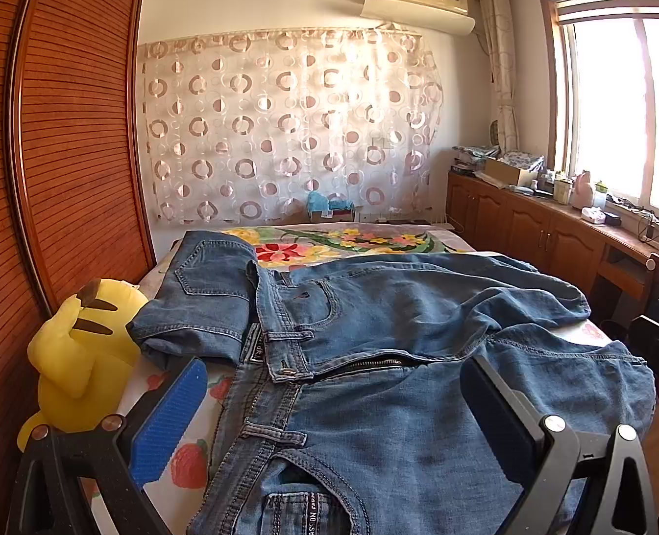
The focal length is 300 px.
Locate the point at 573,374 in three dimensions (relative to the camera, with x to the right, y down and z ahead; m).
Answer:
(0.283, 0.122, 0.251)

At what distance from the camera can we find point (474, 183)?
1895 millimetres

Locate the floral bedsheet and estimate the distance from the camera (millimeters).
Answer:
(339, 240), 1435 millimeters

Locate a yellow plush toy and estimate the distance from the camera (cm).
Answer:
(79,343), 41.1 cm

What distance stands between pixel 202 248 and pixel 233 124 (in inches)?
69.31

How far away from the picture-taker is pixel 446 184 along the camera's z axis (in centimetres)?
222.3

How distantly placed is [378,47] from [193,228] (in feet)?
6.274

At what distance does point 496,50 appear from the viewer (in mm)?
1538

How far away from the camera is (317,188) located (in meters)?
2.144

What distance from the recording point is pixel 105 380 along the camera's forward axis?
40.8 centimetres

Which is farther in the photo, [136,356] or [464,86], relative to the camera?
[464,86]

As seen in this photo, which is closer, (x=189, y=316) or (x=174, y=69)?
(x=189, y=316)

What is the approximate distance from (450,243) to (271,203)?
50.99 inches

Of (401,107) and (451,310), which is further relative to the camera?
(401,107)

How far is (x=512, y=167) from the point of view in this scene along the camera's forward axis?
1.560 metres

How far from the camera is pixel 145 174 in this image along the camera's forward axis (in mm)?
1899

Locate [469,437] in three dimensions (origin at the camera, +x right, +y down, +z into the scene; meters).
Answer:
(0.119, 0.144, 0.209)

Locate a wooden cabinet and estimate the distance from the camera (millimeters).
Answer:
(535, 230), 1382 millimeters

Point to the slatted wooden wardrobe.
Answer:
(70, 142)

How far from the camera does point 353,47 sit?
171.6 cm

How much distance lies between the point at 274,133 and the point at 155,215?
109.3 cm
